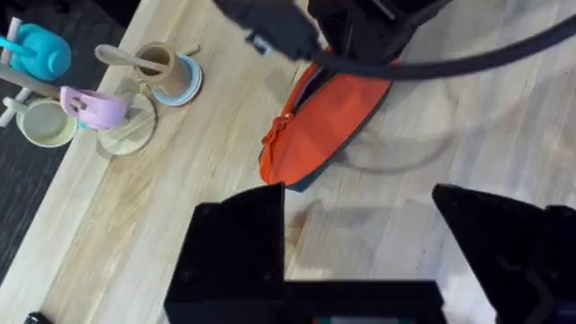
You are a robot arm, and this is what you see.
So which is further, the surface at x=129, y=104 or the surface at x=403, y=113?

the surface at x=129, y=104

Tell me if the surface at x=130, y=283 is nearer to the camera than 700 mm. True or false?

true

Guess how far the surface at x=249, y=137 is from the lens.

around 456 mm

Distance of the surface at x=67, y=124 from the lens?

around 404 mm

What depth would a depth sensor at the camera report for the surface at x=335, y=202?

around 408 mm

